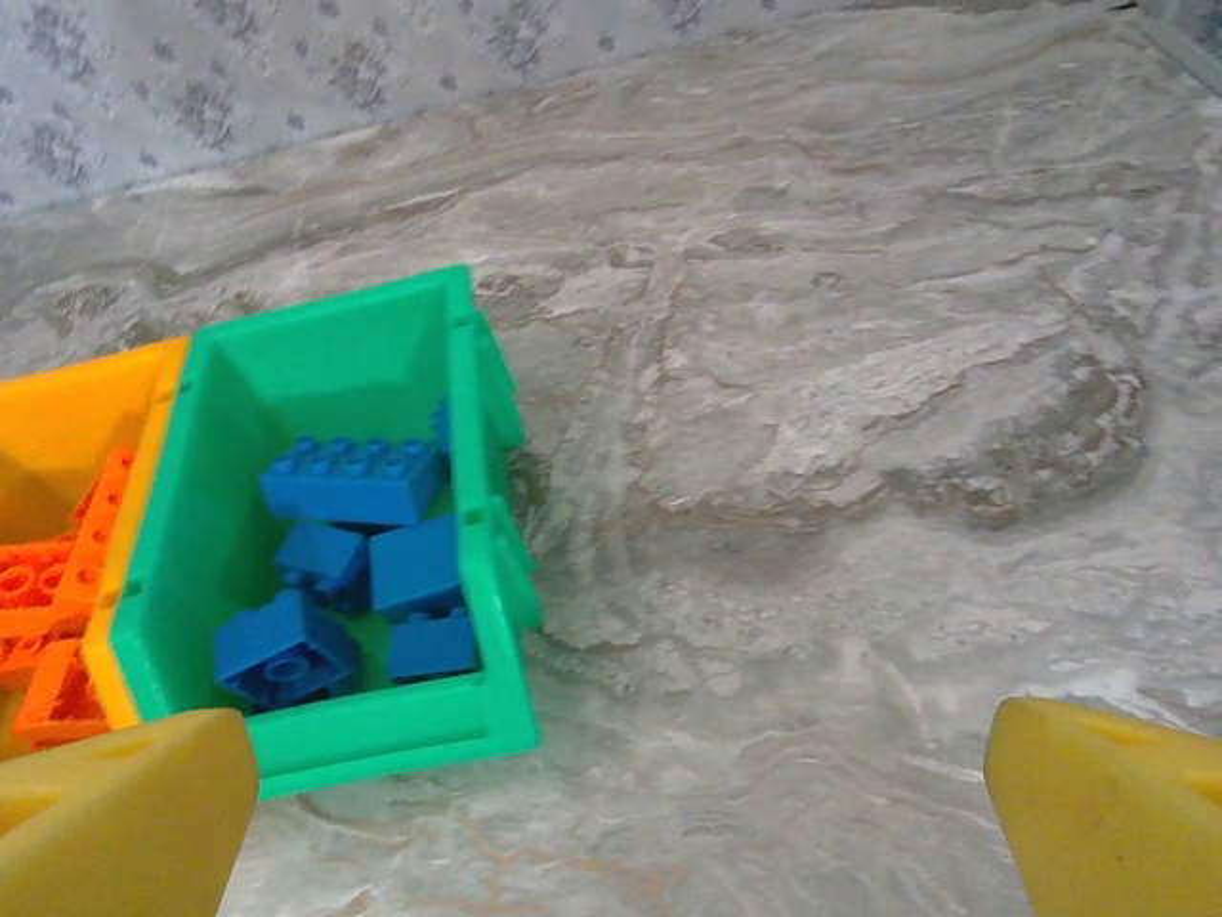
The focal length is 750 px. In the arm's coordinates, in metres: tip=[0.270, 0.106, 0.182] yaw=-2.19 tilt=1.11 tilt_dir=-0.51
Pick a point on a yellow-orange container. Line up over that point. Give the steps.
Yellow-orange container: at (65, 415)
Where the gripper would land: (738, 905)
Gap right in the image ≈ -0.254 m
Gap up in the image ≈ 0.177 m
Image right, in the arm's axes = (cos(yaw), sin(yaw)) = (cos(-2.19), sin(-2.19)) = (-0.580, -0.814)
Image up, in the arm's axes = (-sin(yaw), cos(yaw)) = (0.814, -0.580)
Move = gap right · image right + gap up · image up = -0.254 · (-0.580, -0.814) + 0.177 · (0.814, -0.580) = (0.291, 0.104) m
Target = tip + move = (0.270, 0.106) + (0.291, 0.104) = (0.561, 0.210) m
Distance to move = √(0.291² + 0.104²) = 0.309 m
Lined up before the move (within 0.02 m)? 0.309 ≥ 0.02, so no
